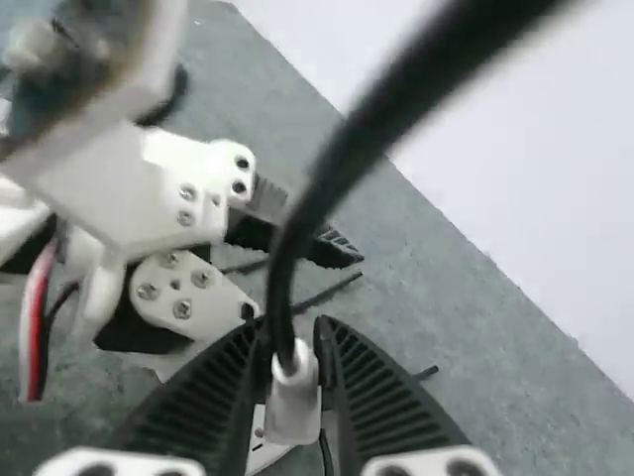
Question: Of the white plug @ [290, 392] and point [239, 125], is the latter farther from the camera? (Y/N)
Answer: Y.

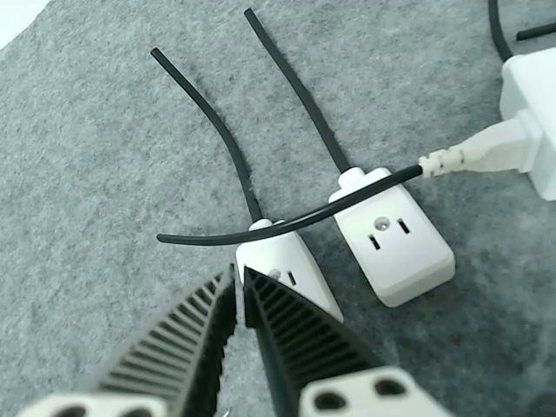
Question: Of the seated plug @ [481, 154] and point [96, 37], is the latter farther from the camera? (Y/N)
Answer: Y.

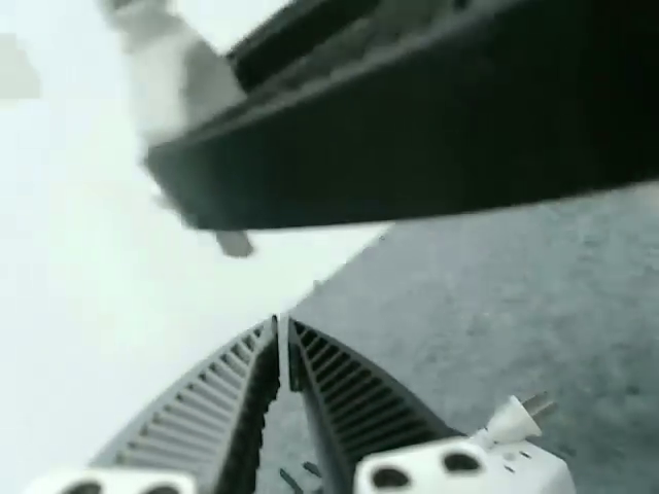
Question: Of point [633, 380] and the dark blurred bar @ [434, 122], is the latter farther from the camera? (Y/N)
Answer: N.

